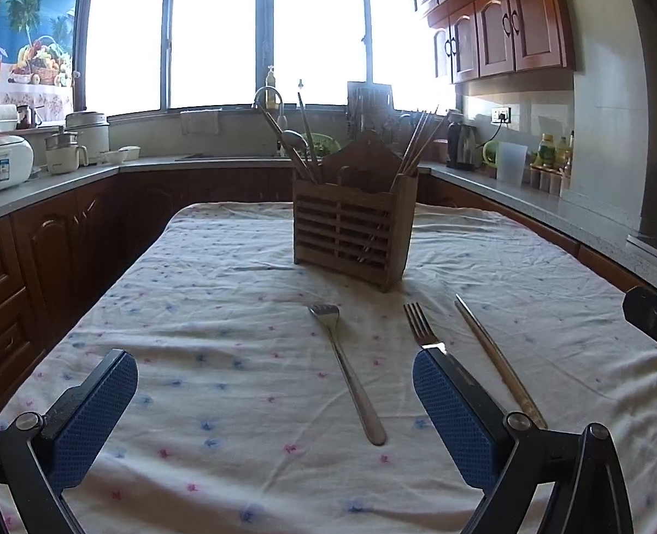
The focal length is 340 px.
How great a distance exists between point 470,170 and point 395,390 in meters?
1.498

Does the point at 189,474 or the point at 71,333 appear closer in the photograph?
the point at 189,474

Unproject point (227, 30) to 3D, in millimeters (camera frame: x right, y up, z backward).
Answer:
(-585, 1509, -1699)

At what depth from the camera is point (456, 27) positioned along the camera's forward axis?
140.1cm

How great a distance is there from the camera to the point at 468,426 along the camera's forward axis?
0.076m

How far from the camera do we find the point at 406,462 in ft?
0.593

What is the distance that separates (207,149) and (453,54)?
4.960 ft

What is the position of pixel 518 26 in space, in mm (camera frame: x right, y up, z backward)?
(809, 911, -923)

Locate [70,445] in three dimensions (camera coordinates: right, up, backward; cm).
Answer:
(-5.9, -4.5, -5.4)

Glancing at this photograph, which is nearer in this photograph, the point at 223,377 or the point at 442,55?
the point at 223,377

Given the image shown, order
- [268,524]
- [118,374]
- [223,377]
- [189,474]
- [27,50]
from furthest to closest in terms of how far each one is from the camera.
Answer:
1. [27,50]
2. [223,377]
3. [189,474]
4. [268,524]
5. [118,374]

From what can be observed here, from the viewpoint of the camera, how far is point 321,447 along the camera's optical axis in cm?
19.0

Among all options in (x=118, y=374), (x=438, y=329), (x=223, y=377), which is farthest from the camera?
(x=438, y=329)

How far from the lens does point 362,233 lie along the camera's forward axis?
39.6cm

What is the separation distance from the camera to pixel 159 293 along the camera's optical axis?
13.78 inches

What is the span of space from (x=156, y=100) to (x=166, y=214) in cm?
102.4

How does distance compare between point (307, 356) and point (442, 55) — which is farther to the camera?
point (442, 55)

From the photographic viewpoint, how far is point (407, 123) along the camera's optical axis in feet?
5.602

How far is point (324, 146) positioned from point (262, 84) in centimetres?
70.5

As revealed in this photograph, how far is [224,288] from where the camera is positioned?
1.229ft

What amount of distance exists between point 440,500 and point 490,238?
58.2cm

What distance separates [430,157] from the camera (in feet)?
5.842

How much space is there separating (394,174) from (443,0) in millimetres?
1580
